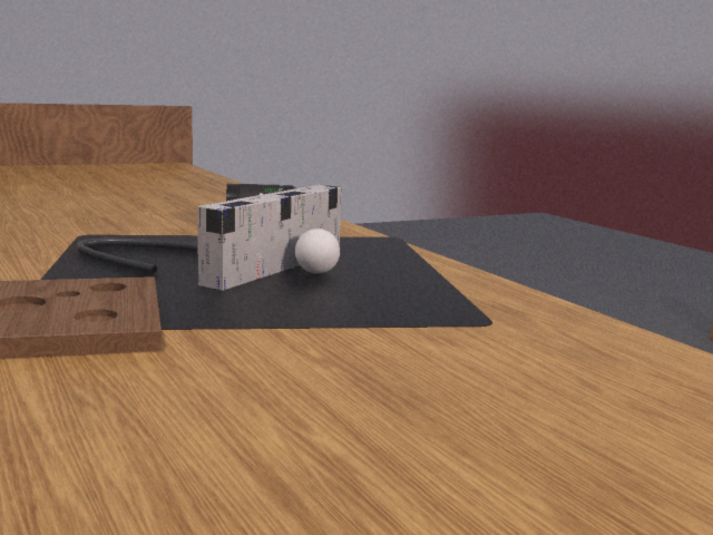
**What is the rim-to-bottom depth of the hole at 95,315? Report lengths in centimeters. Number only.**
0.4

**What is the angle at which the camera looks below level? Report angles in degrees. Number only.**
13

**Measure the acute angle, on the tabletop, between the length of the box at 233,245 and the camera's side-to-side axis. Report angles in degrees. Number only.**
60

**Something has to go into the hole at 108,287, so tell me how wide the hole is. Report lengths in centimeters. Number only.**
2.6

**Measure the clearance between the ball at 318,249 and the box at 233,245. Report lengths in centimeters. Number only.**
0.7

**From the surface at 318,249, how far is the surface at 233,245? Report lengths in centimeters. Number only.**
8.0

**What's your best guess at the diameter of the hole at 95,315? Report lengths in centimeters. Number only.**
2.8

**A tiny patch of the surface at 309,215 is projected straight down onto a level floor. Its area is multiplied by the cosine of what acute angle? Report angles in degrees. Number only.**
90

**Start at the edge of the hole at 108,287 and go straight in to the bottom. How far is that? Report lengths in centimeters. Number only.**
0.6

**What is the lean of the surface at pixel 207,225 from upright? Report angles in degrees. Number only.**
0

